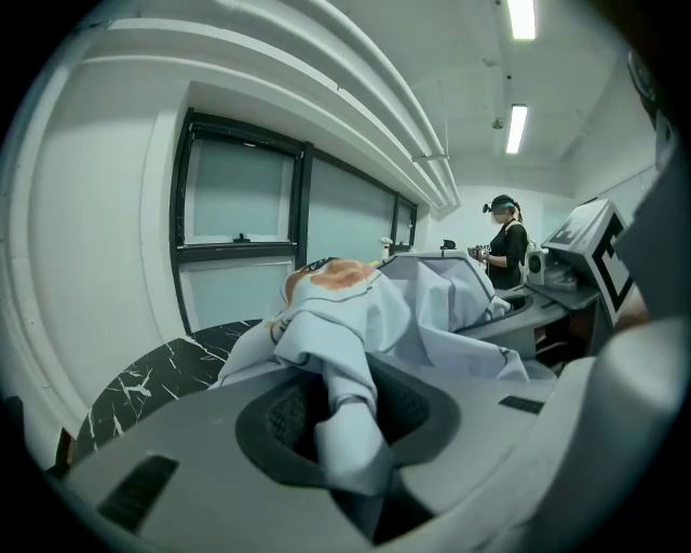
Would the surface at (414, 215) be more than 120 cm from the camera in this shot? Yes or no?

yes

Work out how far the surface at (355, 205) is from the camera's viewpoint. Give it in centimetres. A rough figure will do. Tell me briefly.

In camera coordinates, the surface at (355, 205) has a depth of 176 cm.

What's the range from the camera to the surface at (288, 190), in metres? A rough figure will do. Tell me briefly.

Seen from the camera, the surface at (288, 190) lies at a depth of 1.18 m.

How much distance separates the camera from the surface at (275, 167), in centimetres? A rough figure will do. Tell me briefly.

The z-distance from the camera to the surface at (275, 167) is 105 cm.

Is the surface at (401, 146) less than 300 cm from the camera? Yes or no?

yes

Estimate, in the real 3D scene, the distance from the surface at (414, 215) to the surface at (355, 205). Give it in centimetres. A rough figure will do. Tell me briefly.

Taking depth into account, the surface at (414, 215) and the surface at (355, 205) are 178 cm apart.

